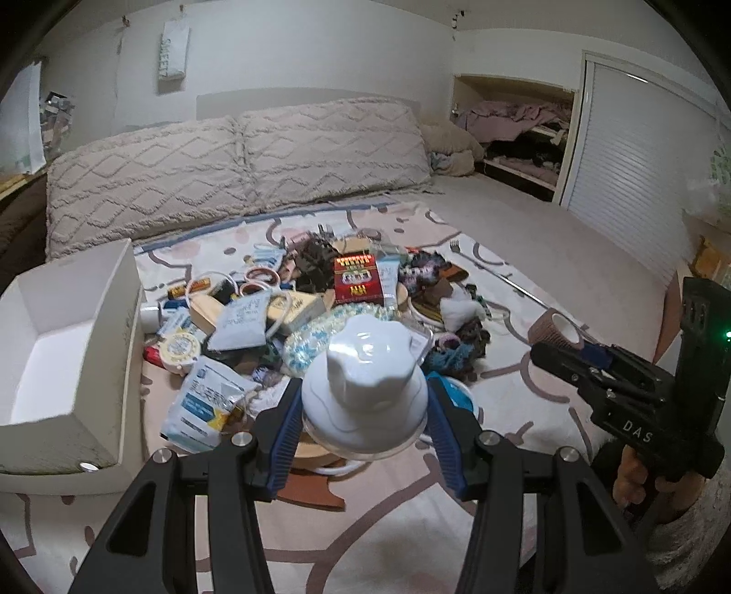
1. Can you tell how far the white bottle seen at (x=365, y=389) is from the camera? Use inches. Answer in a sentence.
Measured from the camera, the white bottle seen at (x=365, y=389) is 3.2 inches away.
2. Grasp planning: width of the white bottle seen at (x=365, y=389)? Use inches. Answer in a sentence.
The white bottle seen at (x=365, y=389) is approximately 2.0 inches in width.
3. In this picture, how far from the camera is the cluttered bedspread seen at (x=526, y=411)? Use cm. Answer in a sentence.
The camera sees the cluttered bedspread seen at (x=526, y=411) at a depth of 25.4 centimeters.
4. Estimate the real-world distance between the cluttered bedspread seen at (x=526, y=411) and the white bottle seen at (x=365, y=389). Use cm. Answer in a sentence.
Measured in 3D, the distance from the cluttered bedspread seen at (x=526, y=411) to the white bottle seen at (x=365, y=389) is 26.0 centimeters.
